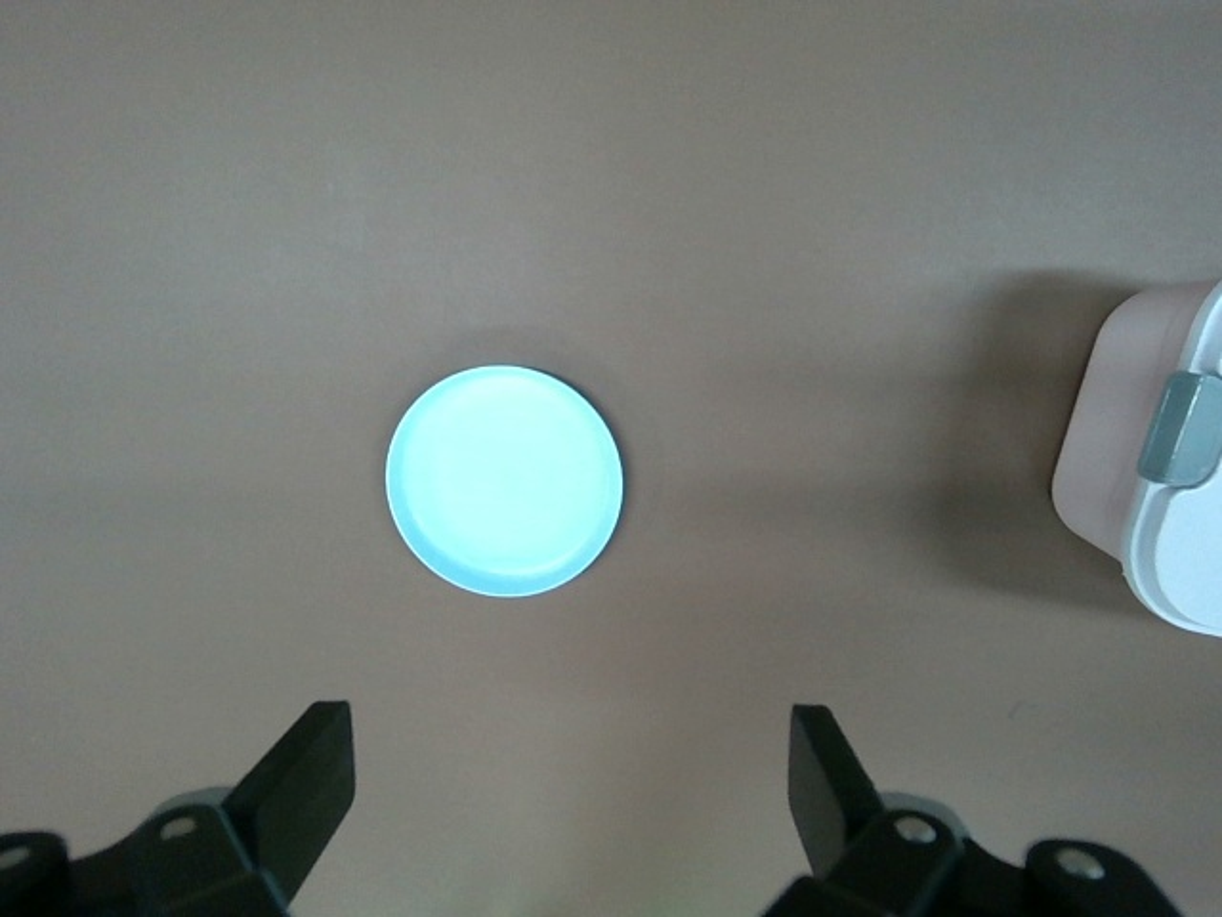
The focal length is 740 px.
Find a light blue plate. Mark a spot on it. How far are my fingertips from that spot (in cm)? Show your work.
Where the fingertips would meet: at (570, 746), depth ≈ 16.4 cm
Light blue plate: at (503, 463), depth ≈ 58.9 cm
Forward = object depth − fingertip depth = 58.9 − 16.4 = 42.5 cm
Right of the fingertips ≈ -8.0 cm
Down from the fingertips ≈ -6.5 cm
Total distance = √(forward² + right² + down²) = √(42.5² + (-8.0)² + (-6.5)²) = 43.7 cm
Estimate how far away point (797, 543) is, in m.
0.601
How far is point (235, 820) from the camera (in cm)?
11.4
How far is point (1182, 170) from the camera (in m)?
0.534
